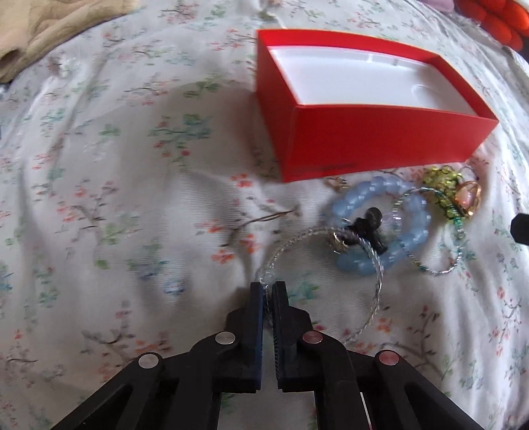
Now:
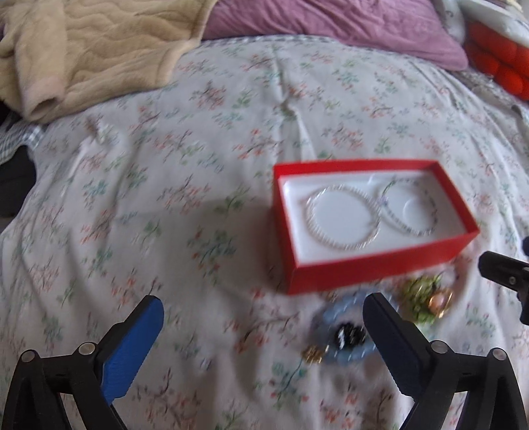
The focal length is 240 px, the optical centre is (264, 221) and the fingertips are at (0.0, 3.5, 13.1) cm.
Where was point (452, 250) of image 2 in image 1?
[472, 140]
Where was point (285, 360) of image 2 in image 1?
[287, 274]
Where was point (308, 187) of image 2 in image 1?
[300, 57]
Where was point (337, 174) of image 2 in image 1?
[332, 48]
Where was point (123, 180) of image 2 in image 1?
[83, 97]
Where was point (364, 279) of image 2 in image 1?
[377, 166]
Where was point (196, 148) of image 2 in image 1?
[163, 51]
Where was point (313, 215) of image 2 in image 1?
[310, 79]
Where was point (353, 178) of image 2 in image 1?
[351, 55]
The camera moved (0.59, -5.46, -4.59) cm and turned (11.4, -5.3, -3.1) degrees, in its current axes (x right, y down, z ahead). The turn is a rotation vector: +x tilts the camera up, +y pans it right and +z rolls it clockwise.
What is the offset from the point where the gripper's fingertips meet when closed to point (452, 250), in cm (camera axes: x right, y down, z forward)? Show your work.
Same point in image 1: (472, 140)
Lens distortion: too large to triangulate
Estimated depth ~ 16.9 cm
Right of the camera ~ 17.2 cm
Down from the camera ~ 2.6 cm
From the fingertips = (right, down, depth) - fingertips = (17.2, 2.6, 16.9) - (0.0, 3.5, 13.1) = (17.2, -0.9, 3.8) cm
Would the fingertips close on that exact spot? no
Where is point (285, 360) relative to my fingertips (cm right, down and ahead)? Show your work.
Same point in image 1: (287, 274)
Lens distortion: too large to triangulate
Estimated depth ~ 15.8 cm
Right of the camera ~ 1.6 cm
Down from the camera ~ 10.4 cm
From the fingertips = (right, down, depth) - fingertips = (1.6, 10.4, 15.8) - (0.0, 3.5, 13.1) = (1.6, 6.9, 2.7) cm
Would the fingertips close on that exact spot? no
